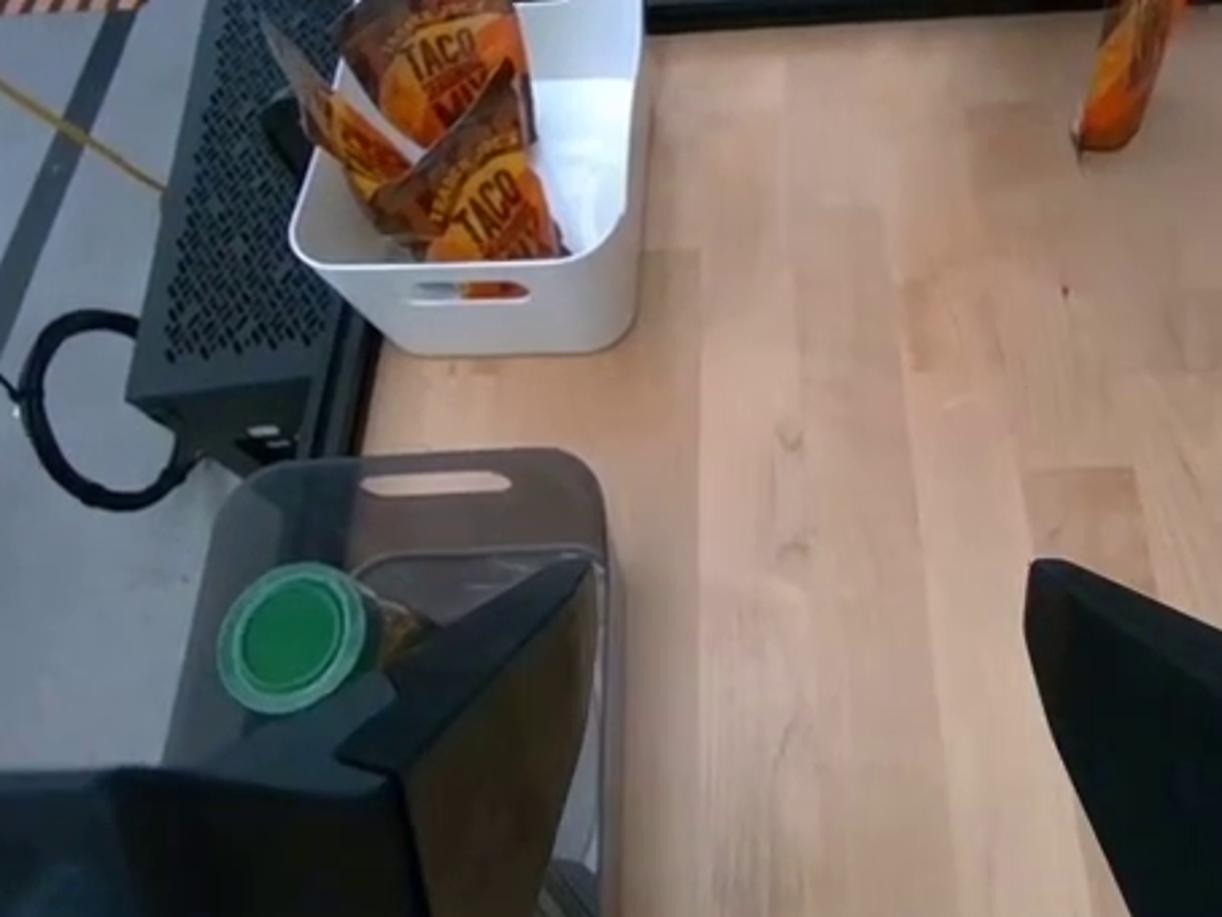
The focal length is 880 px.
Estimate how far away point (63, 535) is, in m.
1.310
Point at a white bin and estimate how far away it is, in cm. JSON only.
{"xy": [570, 316], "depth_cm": 38.5}
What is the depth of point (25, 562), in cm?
129.6
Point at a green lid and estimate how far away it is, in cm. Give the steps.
Location: (292, 632)
Endpoints: (219, 639), (365, 639)
Size in the image = 365 − 219 = 146 px
Physical size ≈ 4.3 cm
Depth = focal length × physical size ÷ size in the image = 880 × 4.3 ÷ 146 = 25.9 cm
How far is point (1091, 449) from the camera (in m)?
0.382
